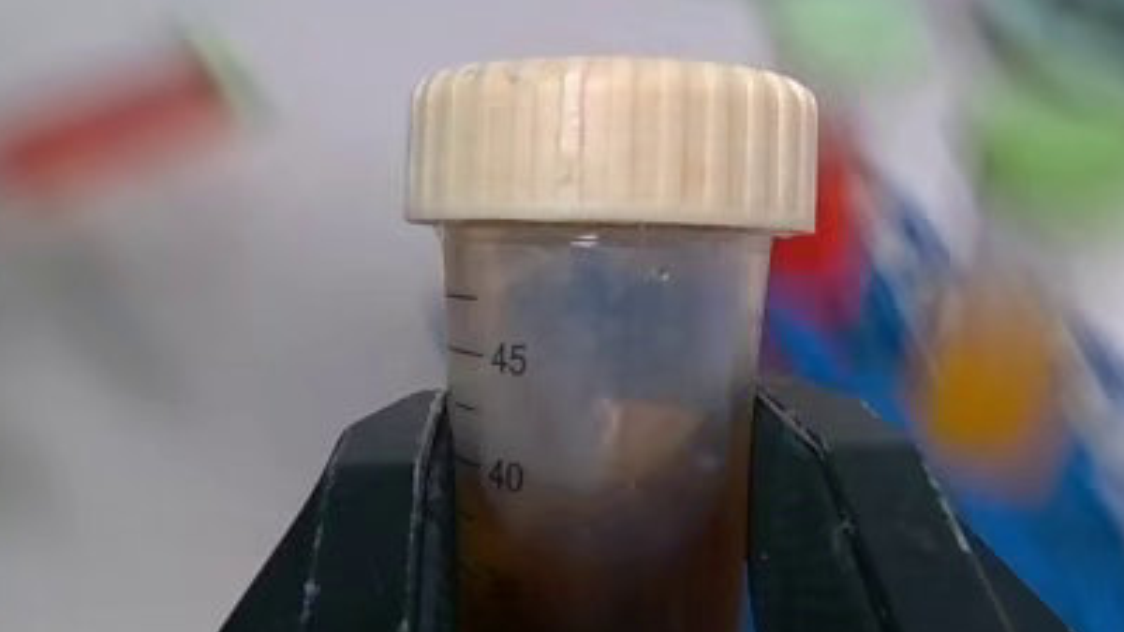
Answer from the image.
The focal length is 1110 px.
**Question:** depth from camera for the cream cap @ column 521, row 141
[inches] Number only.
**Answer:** 3

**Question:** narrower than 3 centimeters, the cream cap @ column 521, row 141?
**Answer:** Yes

